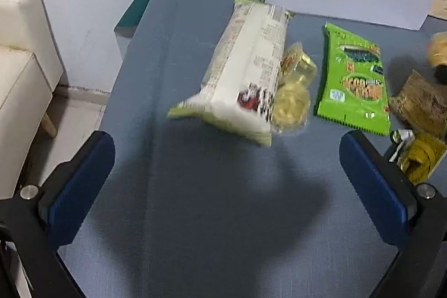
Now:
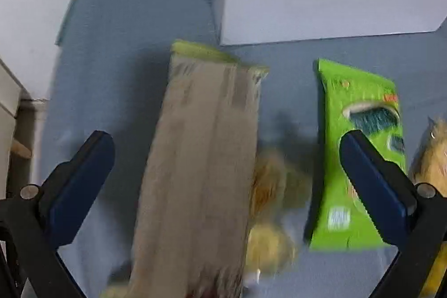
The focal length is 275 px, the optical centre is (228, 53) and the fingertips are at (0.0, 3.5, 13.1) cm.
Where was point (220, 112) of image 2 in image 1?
[265, 20]
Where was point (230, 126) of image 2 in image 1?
[270, 26]
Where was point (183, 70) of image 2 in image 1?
[243, 5]
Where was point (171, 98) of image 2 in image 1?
[236, 13]
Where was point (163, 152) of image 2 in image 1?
[231, 31]
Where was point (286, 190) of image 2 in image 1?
[303, 64]
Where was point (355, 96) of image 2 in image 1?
[348, 42]
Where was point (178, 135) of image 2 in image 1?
[240, 25]
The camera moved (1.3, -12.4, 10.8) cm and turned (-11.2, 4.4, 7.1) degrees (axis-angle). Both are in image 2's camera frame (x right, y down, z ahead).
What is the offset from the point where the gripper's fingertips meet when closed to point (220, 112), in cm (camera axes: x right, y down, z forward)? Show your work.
Match in image 1: (265, 20)
Lens distortion: small
Corrected for the turn = (265, 20) rotated by (11.2, -4.4, -7.1) degrees = (237, -39)
Shift in y = -39 - 112 = -151 px
Pixels from centre = -39 - 53 = -92 px
Depth = (focal length * move down - pixels from centre * move ahead) / shift = (275 * (-12.4) - (-92) * 10.8) / (-151) = (-3410 - (-993.6)) / (-151) = -2416.4 / (-151) = 16.0 cm
Right of the camera = (x - centre x) * depth / focal length = (220 - 228) * 16.0 / 275 = -0.5 cm
Down from the camera = (y - centre y) * depth / focal length = (112 - 53) * 16.0 / 275 = 3.4 cm
Offset = (right, down, depth) - fingertips = (-0.5, 3.4, 16.0) - (0.0, 3.5, 13.1) = (-0.5, -0.1, 2.9) cm
Between the fingers? no
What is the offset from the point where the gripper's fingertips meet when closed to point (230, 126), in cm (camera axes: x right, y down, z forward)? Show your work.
Match in image 1: (270, 26)
Lens distortion: small
Corrected for the turn = (270, 26) rotated by (11.2, -4.4, -7.1) degrees = (243, -33)
Shift in y = -33 - 126 = -159 px
Pixels from centre = -33 - 53 = -86 px
Depth = (focal length * move down - pixels from centre * move ahead) / shift = (275 * (-12.4) - (-86) * 10.8) / (-159) = (-3410 - (-928.8)) / (-159) = -2481.2 / (-159) = 15.6 cm
Right of the camera ~ 0.1 cm
Down from the camera ~ 4.3 cm
Offset = (right, down, depth) - fingertips = (0.1, 4.3, 15.6) - (0.0, 3.5, 13.1) = (0.1, 0.8, 2.5) cm
Between the fingers? no
